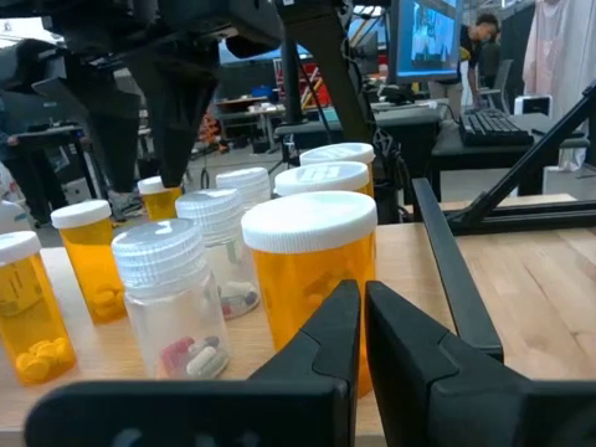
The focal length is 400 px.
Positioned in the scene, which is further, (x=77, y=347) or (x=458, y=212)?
(x=458, y=212)

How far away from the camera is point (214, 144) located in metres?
5.171

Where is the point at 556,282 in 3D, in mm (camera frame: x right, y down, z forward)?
(306, 70, 451)

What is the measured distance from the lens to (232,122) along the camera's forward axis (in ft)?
16.952

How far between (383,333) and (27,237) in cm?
15.7

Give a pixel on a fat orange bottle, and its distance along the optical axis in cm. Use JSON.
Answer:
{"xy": [311, 279], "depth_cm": 12.6}

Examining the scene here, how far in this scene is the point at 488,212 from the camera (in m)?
0.605

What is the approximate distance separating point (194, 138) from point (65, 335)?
130mm

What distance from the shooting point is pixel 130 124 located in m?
0.280

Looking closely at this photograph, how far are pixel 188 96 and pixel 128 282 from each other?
140 millimetres

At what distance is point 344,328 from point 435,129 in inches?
41.72

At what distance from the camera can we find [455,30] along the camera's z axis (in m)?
1.263

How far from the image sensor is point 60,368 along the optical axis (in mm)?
180

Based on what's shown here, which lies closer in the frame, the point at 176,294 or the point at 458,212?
the point at 176,294

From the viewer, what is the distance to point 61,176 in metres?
3.867

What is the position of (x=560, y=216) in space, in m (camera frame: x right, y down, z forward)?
(0.402, -0.011, 0.585)

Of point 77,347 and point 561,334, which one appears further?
point 561,334

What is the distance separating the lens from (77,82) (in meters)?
0.252
